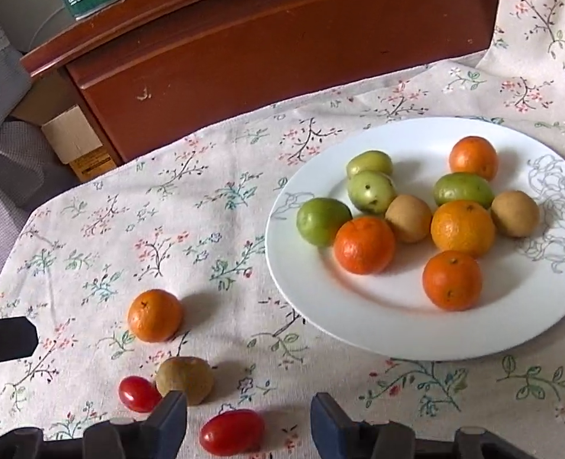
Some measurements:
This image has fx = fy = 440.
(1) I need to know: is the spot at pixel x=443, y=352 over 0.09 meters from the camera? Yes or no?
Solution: yes
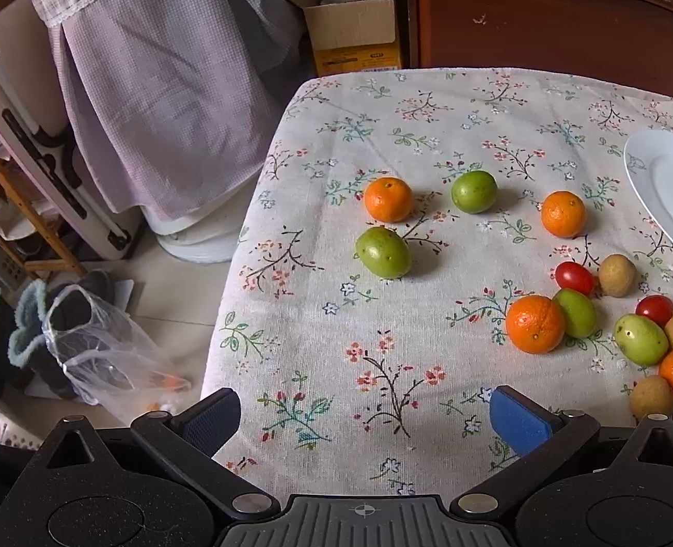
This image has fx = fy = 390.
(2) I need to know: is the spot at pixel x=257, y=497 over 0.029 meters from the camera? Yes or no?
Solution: yes
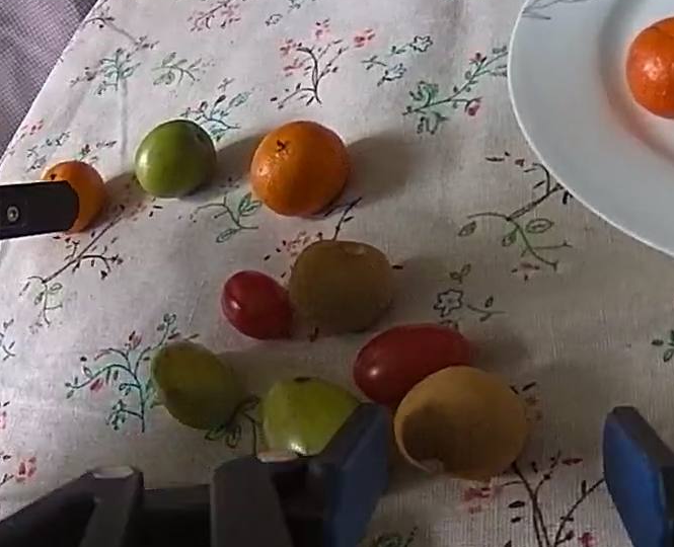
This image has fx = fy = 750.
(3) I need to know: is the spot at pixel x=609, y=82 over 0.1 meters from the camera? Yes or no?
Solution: yes
